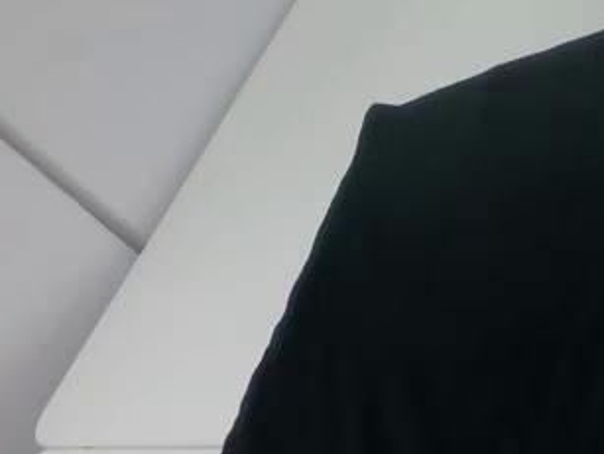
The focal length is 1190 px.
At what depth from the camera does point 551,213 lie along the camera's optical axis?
60.2 centimetres

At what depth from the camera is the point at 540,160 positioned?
63.8 centimetres

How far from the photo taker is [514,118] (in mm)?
682

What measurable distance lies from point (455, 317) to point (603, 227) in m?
0.089

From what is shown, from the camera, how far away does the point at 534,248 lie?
592 millimetres

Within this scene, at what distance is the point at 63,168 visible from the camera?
895 mm

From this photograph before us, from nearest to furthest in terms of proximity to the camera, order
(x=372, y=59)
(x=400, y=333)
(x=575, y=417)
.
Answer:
(x=575, y=417) < (x=400, y=333) < (x=372, y=59)

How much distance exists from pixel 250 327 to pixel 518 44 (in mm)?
244

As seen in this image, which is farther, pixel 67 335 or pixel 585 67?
pixel 67 335

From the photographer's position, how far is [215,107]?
38.65 inches

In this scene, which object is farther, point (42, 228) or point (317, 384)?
point (42, 228)

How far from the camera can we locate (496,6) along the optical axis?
0.789 meters

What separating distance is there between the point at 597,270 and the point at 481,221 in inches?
3.95

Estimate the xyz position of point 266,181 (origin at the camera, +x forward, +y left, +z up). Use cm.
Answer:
(85.6, 2.5, 3.2)

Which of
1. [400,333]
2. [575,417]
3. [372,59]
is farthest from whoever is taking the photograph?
[372,59]

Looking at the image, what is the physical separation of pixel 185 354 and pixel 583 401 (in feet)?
1.091

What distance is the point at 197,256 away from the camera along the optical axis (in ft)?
2.798

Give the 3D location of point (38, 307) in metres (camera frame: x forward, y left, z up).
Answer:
(0.877, 0.185, -0.057)

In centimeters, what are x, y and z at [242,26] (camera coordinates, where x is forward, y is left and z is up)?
(100.5, 4.9, 16.8)

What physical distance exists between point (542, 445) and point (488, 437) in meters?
0.032

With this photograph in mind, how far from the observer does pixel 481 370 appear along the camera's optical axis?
22.07 inches

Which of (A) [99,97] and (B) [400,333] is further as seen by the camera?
(A) [99,97]

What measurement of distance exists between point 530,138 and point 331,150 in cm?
19.4
